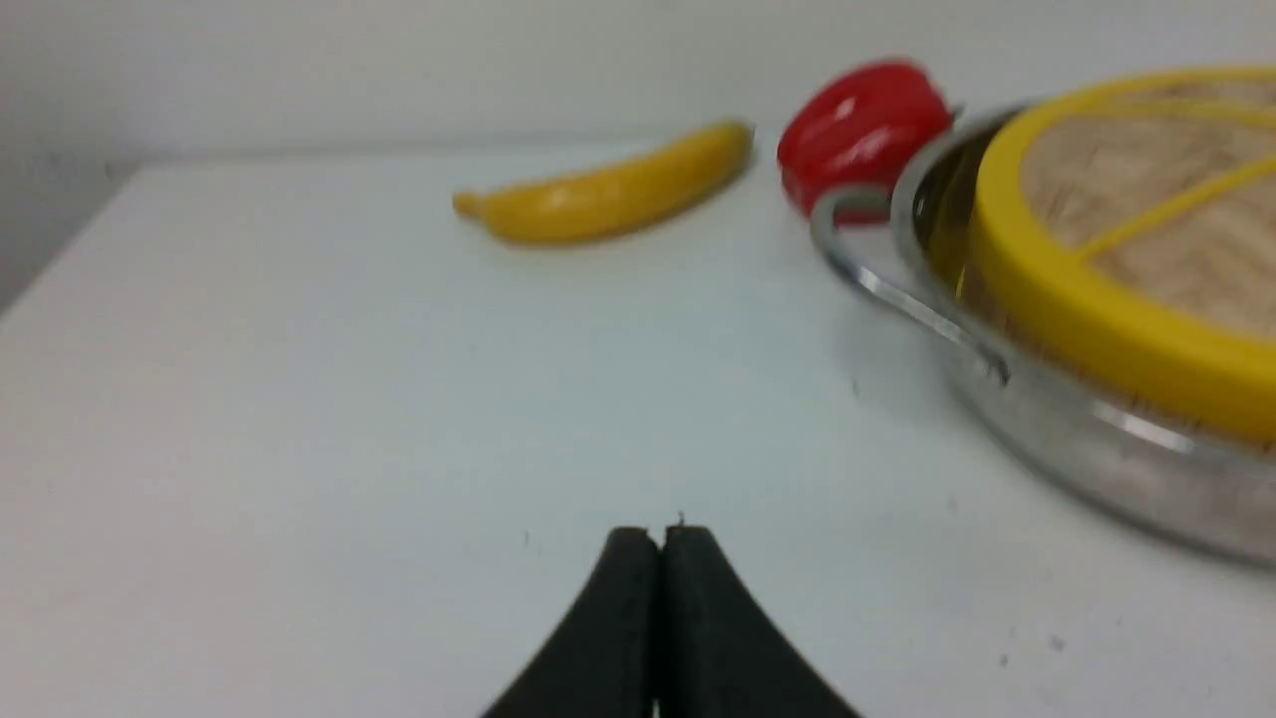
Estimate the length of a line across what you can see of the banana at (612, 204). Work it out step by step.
Actual size ~ 3.7 cm
Edge pixels: (602, 167), (620, 234)
Apparent size = sqrt((620 - 602)**2 + (234 - 167)**2) = 69 px
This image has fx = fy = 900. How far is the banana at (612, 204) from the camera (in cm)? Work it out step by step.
Depth = focal length * actual size / apparent size = 900 * 3.7 / 69 = 48.3 cm
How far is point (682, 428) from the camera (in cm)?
35.5
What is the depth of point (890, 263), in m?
0.45
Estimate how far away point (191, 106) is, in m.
0.59
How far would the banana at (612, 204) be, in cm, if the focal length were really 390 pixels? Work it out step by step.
Depth = focal length * actual size / apparent size = 390 * 3.7 / 69 = 20.9 cm
